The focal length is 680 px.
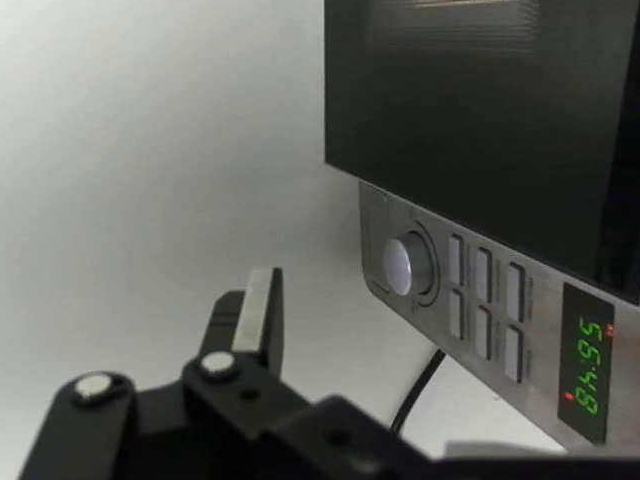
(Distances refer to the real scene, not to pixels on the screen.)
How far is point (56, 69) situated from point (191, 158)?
8.3 cm

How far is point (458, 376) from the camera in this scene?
19.40 inches

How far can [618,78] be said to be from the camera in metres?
0.191

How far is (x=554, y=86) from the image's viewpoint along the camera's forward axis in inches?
8.52

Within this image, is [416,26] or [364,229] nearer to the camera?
[416,26]

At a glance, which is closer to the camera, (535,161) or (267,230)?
(535,161)

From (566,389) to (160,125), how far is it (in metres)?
0.244

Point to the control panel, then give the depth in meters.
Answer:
(544,339), 0.264 meters

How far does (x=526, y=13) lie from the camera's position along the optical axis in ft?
0.735

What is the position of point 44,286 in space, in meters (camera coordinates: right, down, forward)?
(-0.150, 0.025, 0.377)

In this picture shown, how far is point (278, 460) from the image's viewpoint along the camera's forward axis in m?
0.094

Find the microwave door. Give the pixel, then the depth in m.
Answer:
[491, 80], 0.246 m

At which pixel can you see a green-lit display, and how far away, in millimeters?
[589, 366], 245 millimeters

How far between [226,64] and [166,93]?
3.7 cm

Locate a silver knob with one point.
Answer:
[409, 264]

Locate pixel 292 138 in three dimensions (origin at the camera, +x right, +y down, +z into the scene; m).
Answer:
(-0.016, -0.060, 0.402)

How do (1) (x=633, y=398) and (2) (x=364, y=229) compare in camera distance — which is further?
(2) (x=364, y=229)

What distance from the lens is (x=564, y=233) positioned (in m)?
0.218

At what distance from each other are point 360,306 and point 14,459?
0.222 metres

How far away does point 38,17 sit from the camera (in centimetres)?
33.8

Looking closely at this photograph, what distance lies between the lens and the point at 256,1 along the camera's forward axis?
0.372 meters
